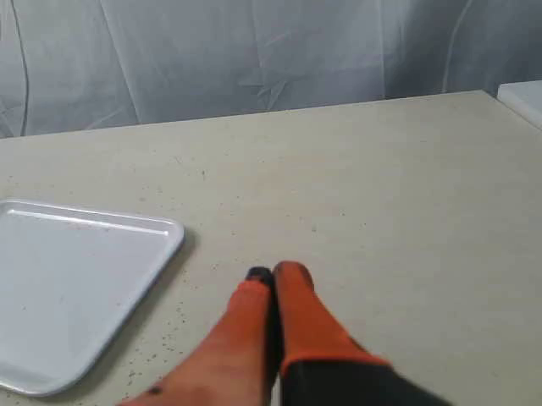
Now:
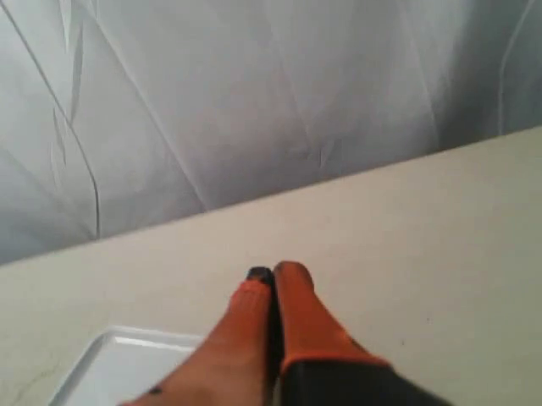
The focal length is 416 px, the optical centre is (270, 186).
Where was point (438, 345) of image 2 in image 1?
[352, 226]
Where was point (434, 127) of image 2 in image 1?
[383, 83]
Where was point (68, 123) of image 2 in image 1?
[9, 3]
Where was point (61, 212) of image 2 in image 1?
out of view
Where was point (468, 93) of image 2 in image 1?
[419, 53]
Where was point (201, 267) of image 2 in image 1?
[126, 160]
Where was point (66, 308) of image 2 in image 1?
out of view
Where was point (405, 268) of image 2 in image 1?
[333, 171]
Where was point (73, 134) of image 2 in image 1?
[12, 16]
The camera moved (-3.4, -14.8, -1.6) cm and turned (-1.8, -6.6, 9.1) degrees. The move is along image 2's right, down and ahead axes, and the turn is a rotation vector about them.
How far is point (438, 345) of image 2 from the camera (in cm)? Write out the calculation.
Same point in image 1: (352, 226)
Lens distortion: small
With the camera's turn undone = (352, 226) rotated by (1.8, 6.6, -9.1) degrees = (407, 196)
Disparity in y = 196 − 345 = -149 px
Pixels from centre = 196 − 186 = 10 px
Depth = (focal length × move down − pixels from centre × move ahead) ÷ disparity = (416 × (-14.8) − 10 × (-1.6)) ÷ (-149) = (-6156.8 − (-16)) ÷ (-149) = -6140.8 ÷ (-149) = 41.2 cm
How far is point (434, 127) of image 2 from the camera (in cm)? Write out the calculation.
Same point in image 1: (383, 83)
Lens distortion: small
With the camera's turn undone = (383, 83) rotated by (1.8, 6.6, -9.1) degrees = (418, 44)
Disparity in y = 44 − 127 = -83 px
Pixels from centre = 44 − 186 = -142 px
Depth = (focal length × move down − pixels from centre × move ahead) ÷ disparity = (416 × (-14.8) − (-142) × (-1.6)) ÷ (-83) = (-6156.8 − 227.2) ÷ (-83) = -6384 ÷ (-83) = 76.9 cm
